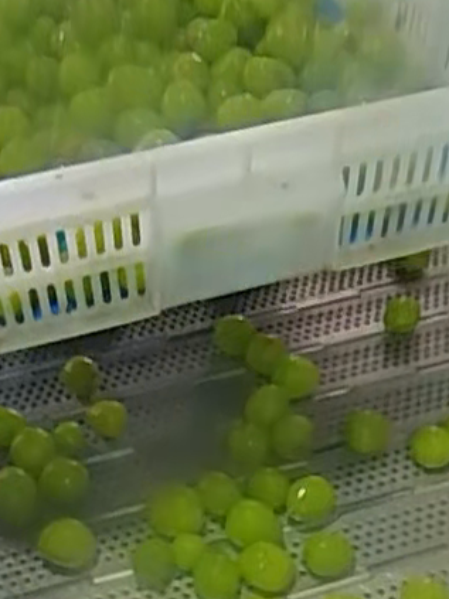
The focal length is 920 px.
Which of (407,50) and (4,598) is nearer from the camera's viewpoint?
(4,598)

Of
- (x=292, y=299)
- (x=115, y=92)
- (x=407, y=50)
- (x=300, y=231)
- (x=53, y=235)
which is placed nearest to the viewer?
(x=53, y=235)

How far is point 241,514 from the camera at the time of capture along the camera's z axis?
59.7cm

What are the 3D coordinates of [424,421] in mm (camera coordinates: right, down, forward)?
(147, 90, 682)

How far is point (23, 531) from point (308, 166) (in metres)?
0.298

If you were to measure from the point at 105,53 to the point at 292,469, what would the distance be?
0.314 metres

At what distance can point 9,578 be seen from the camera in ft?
1.892

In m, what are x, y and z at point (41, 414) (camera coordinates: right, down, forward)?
(-0.142, 0.089, 0.706)

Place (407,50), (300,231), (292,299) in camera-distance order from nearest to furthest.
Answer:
(300,231)
(407,50)
(292,299)

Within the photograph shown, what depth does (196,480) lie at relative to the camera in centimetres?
62.0

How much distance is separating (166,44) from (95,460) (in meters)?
0.296

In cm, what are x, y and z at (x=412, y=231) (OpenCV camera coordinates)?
(11.1, -3.9, 56.3)

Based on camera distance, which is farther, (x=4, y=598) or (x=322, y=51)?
(x=322, y=51)

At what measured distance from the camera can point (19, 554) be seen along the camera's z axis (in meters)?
0.586

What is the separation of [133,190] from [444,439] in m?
0.311

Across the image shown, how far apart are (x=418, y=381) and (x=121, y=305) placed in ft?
0.991

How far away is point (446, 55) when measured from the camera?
65.3 cm

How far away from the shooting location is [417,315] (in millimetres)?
785

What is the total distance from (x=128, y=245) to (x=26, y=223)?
0.059m

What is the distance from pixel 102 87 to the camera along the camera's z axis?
24.18 inches

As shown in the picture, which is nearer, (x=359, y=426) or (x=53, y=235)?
(x=53, y=235)

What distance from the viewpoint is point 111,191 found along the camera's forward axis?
0.463 meters

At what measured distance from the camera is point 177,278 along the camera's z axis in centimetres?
53.8
